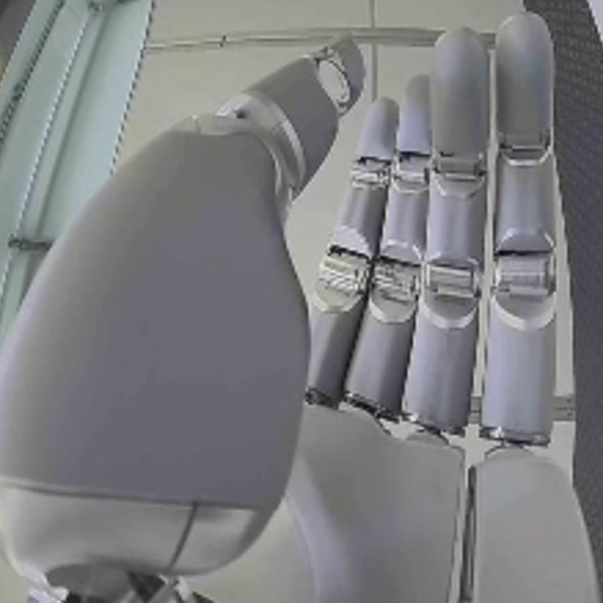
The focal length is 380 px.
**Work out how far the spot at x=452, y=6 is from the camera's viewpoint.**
121.0 cm.

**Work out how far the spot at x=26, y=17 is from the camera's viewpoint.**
127.0 cm.

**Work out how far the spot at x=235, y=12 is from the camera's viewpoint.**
134.2 cm.

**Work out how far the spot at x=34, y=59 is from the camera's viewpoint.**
155.0 cm.

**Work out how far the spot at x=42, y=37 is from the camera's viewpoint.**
155.1 cm.

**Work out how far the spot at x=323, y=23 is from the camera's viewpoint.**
128.5 cm.

